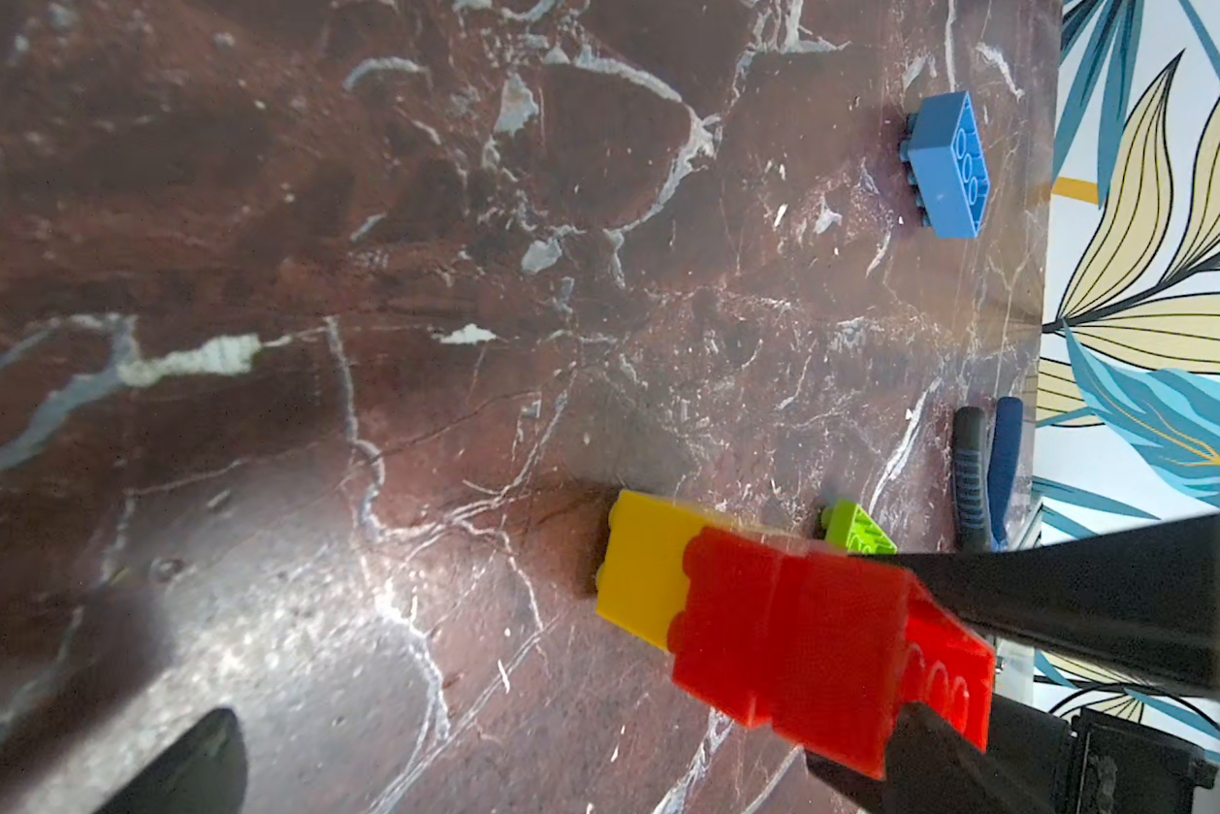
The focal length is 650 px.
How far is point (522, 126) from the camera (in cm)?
15.0
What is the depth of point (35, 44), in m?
0.089
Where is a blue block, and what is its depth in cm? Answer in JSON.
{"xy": [939, 148], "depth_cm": 30.0}
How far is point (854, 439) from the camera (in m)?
0.307
